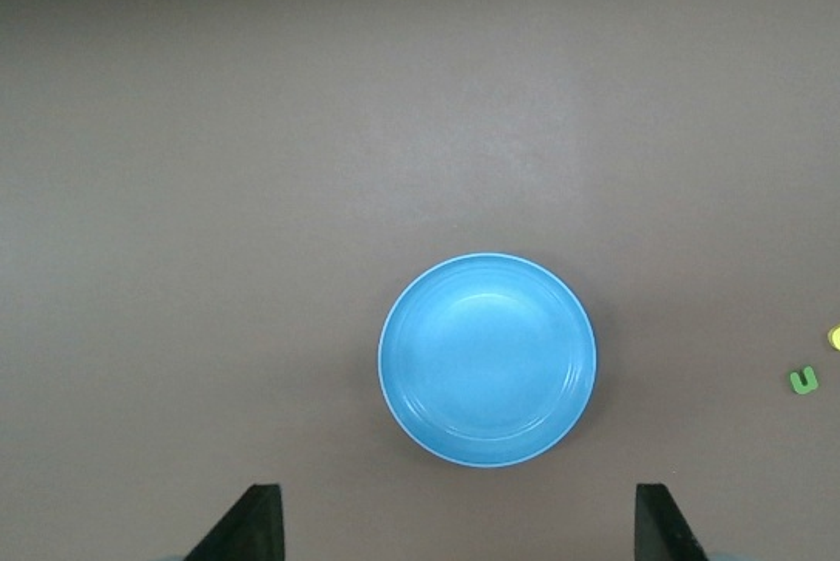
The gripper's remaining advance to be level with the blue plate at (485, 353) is 15.6 inches.
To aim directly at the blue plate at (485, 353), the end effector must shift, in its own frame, down.
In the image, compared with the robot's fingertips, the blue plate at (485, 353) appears higher.
